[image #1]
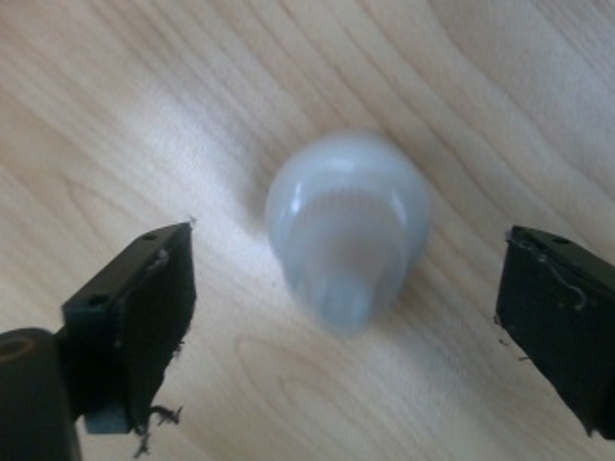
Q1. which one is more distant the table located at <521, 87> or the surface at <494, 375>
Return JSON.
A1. {"result": "surface at <494, 375>"}

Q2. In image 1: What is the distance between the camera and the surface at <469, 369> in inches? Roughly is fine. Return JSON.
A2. {"result_in": 5}

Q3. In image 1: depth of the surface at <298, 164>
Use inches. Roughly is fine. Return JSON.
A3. {"result_in": 5}

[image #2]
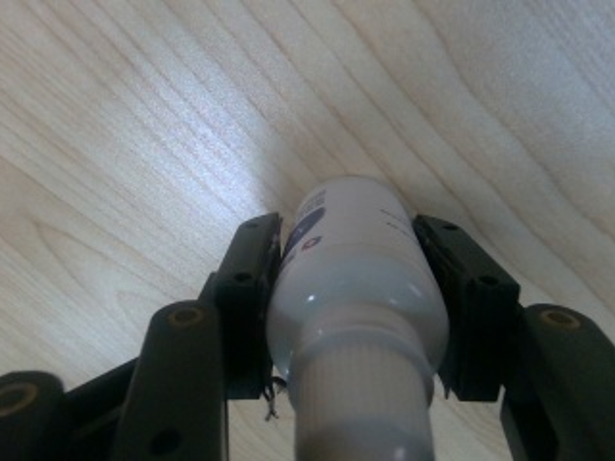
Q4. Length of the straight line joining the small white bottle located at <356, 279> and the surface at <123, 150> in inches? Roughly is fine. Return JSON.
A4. {"result_in": 3}

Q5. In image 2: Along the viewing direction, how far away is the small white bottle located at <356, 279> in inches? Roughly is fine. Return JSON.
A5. {"result_in": 3}

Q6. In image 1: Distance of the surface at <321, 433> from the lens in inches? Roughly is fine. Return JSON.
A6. {"result_in": 6}

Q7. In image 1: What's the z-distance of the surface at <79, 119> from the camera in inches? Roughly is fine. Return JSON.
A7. {"result_in": 5}

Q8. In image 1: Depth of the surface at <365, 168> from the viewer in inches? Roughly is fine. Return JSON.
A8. {"result_in": 4}

